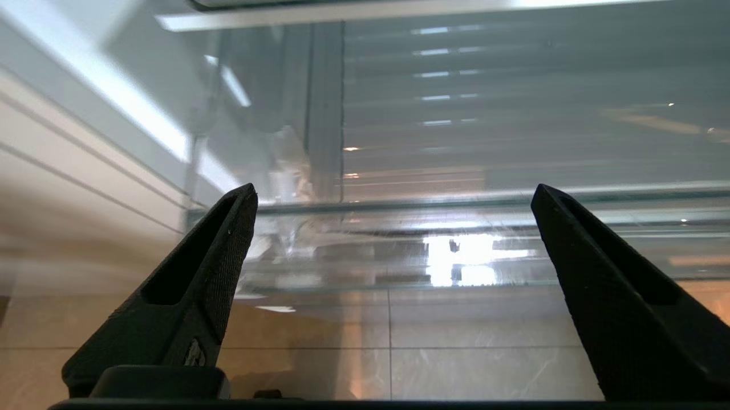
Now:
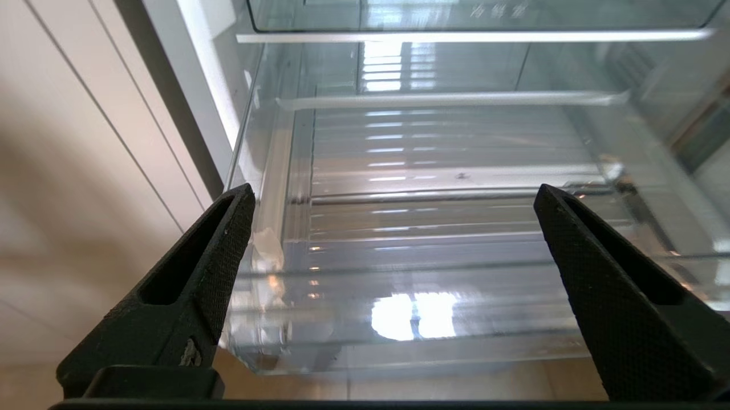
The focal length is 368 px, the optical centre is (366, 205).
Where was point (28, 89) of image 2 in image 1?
out of view
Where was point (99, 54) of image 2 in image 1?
out of view
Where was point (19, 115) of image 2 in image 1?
out of view
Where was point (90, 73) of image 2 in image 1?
out of view
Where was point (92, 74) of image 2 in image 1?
out of view
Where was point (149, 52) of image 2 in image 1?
out of view
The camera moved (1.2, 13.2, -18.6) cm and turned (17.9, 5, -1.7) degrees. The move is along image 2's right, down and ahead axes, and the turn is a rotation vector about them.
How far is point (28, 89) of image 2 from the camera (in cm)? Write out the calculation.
Match in image 1: out of view, so can't triangulate
Estimated depth ~ 37.7 cm
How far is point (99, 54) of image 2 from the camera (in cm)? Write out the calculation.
Match in image 1: out of view, so can't triangulate
Estimated depth ~ 35.4 cm
